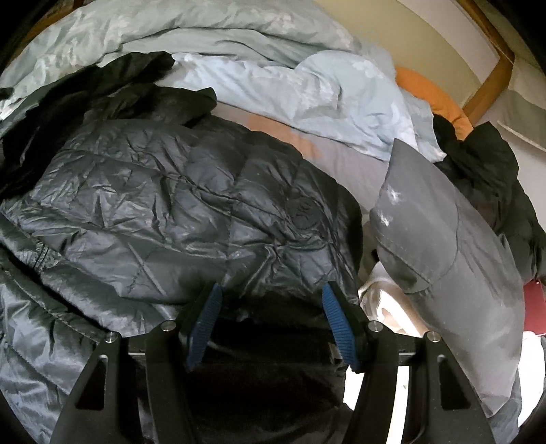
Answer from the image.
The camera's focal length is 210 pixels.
As for the dark quilted puffer jacket located at (163, 191) and pixel (234, 98), the farther away is pixel (234, 98).
Along the camera's viewing axis, pixel (198, 241) is 14.3 centimeters out.
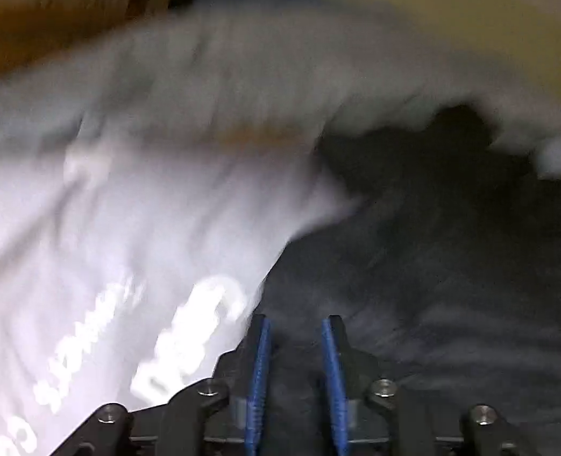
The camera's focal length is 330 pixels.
As for pixel (123, 311) and pixel (165, 285), the farther away is pixel (165, 285).
Along the camera's viewing axis, pixel (226, 98) is 52.6 centimeters out.
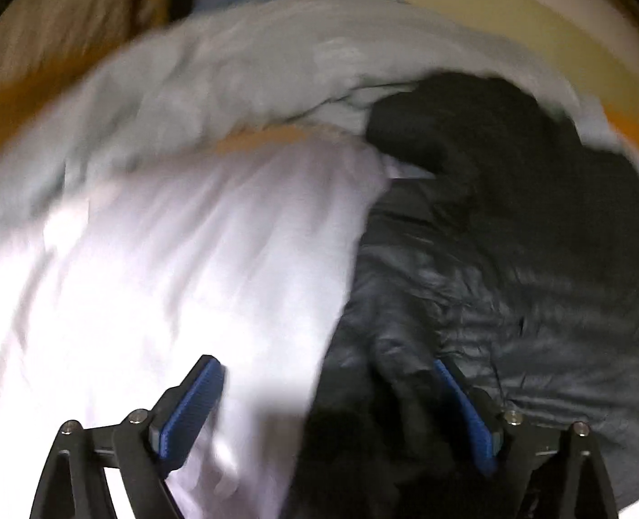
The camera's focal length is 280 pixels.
As for pixel (175, 414) and the white bed sheet located at (143, 274), the farther away is the white bed sheet located at (143, 274).
Along the camera's viewing axis, pixel (286, 214) is 20.0 centimeters out.
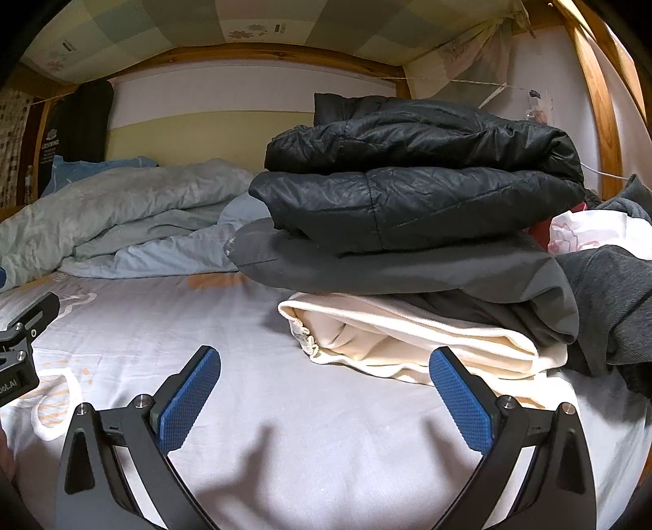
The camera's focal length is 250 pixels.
As for pixel (293, 214) and the bedsheet located at (253, 326), the farther away is the bedsheet located at (253, 326).
Along the camera's viewing axis, pixel (312, 157) is 18.1 centimeters out.
